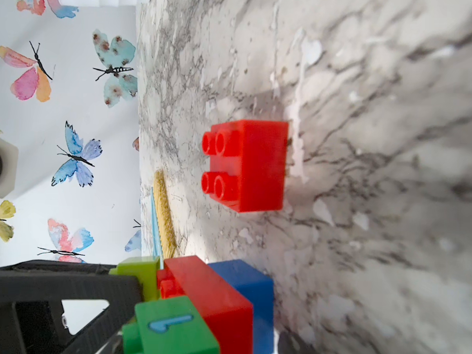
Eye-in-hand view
If x increases rightward in the image, is the image x of the green brick at pixel [171, 348] minus the image x of the blue brick at pixel [252, 283] negative or positive?
negative
Counting sideways only, which of the green brick at pixel [171, 348] or the blue brick at pixel [252, 283] sits farther from the right side of the frame?
the green brick
Would an on-camera flash light the blue brick at pixel [252, 283] more strongly than the green brick at pixel [171, 348]?
no
If a torch held at the camera lights two identical objects, which ends up lit more strongly, the blue brick at pixel [252, 283] or the green brick at pixel [171, 348]?
the green brick
